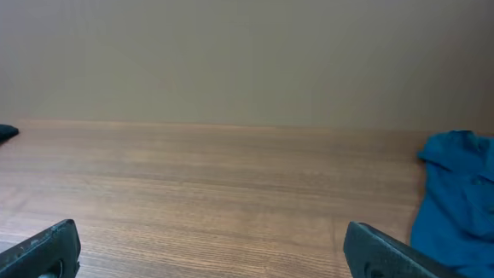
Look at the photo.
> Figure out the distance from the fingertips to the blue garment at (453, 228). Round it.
35 centimetres
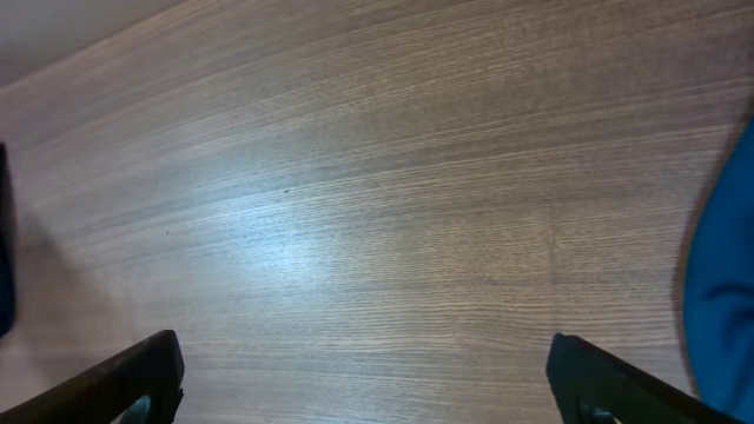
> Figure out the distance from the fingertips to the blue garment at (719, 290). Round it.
25 centimetres
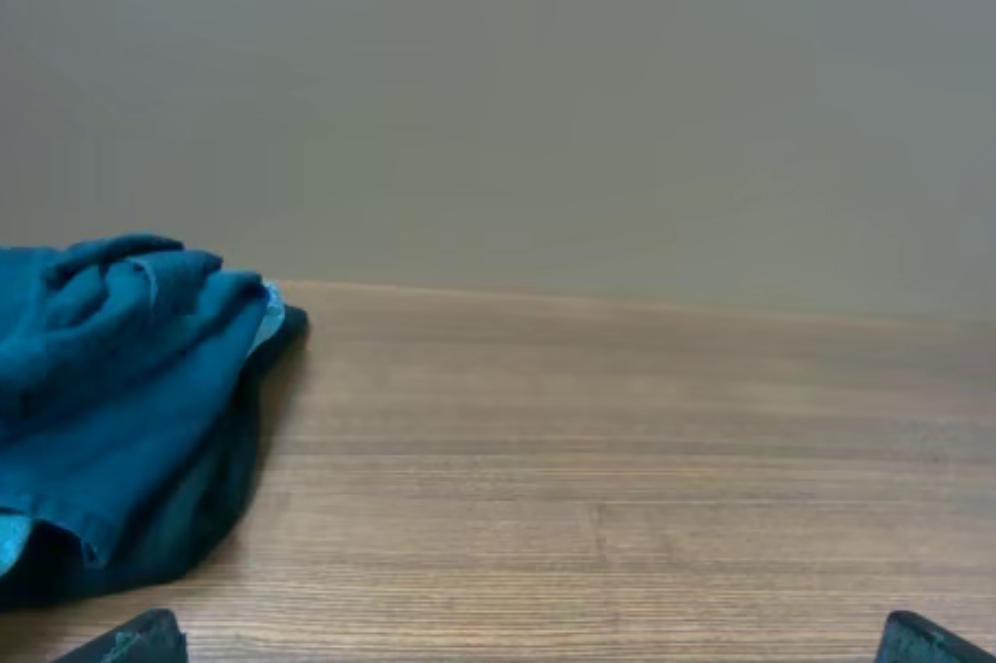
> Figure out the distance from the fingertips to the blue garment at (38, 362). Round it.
27 centimetres
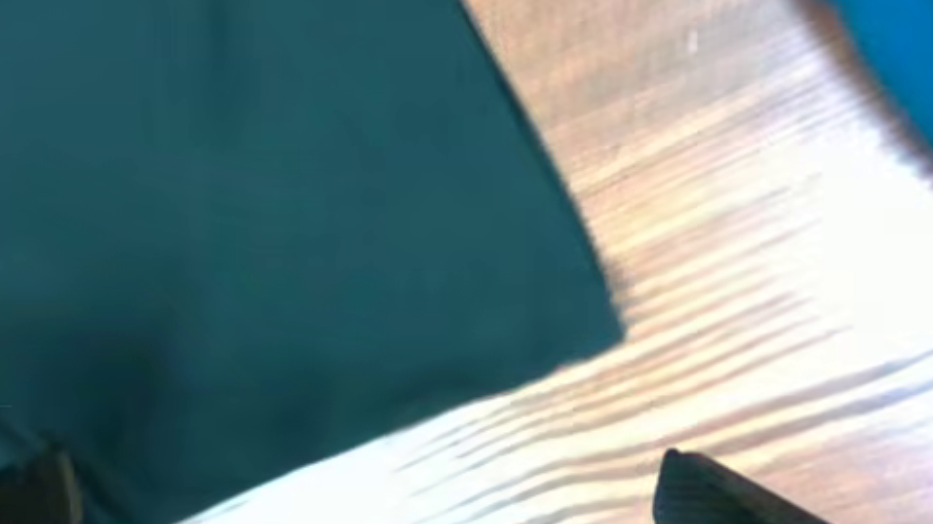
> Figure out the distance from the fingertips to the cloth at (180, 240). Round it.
24 centimetres
